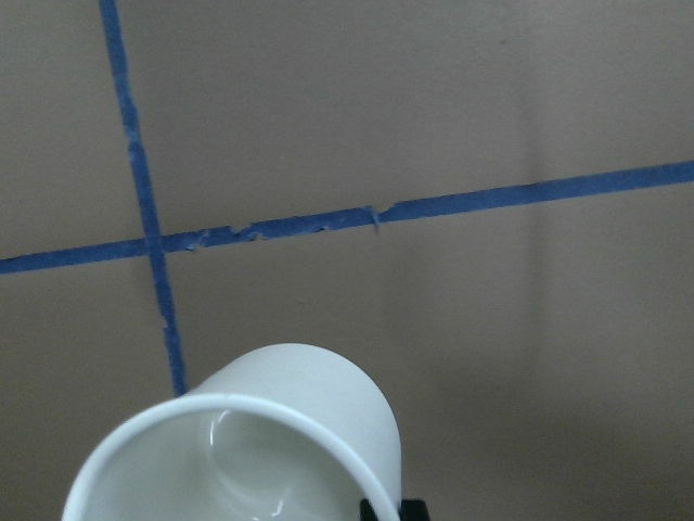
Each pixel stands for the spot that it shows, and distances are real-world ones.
A straight line from the spot at 561,348 to the spot at 9,447 would be 13 inches long.
A straight line from the spot at 170,302 to the spot at 397,205 would be 6 inches long.
A straight line from the spot at 620,452 to the spot at 528,428 would be 2 inches long.
The camera depth at the spot at 528,428 is 10 inches.
The distance between the lens and the spot at 170,302 is 11 inches.
